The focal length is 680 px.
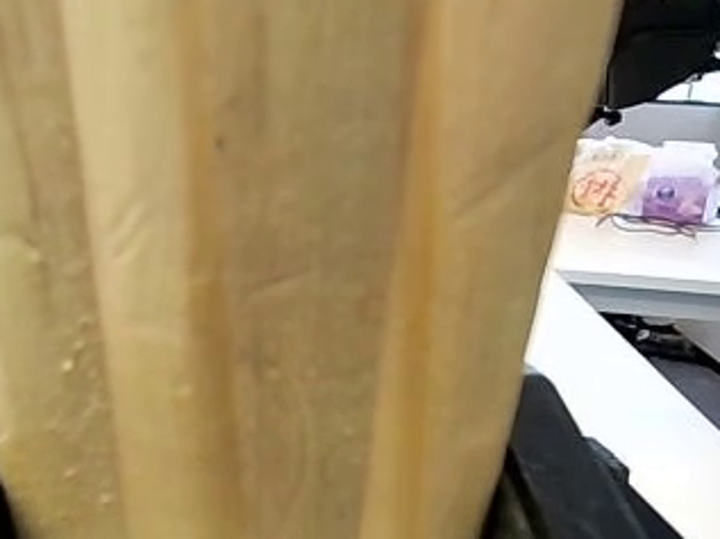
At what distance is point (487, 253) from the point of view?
0.173 feet

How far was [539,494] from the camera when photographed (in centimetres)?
5.8

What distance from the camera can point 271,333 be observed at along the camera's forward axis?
52 millimetres

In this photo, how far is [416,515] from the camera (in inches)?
2.31

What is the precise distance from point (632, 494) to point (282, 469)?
2.9 cm

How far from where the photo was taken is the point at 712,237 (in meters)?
1.136

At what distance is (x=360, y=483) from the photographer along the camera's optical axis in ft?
0.187

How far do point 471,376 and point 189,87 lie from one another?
30 millimetres

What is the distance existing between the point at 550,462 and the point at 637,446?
0.417 metres

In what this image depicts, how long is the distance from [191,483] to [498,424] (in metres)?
0.026

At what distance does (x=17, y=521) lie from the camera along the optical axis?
5.6 cm

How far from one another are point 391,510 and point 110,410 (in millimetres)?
25

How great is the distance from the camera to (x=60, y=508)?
2.19 inches

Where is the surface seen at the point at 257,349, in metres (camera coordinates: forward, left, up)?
(0.052, 0.008, -0.006)

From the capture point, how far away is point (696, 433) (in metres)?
0.467

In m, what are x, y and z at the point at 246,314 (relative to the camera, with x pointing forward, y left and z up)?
(0.051, 0.009, -0.003)

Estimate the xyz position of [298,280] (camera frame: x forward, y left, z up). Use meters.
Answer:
(0.050, 0.005, -0.001)

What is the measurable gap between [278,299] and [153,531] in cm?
2.3
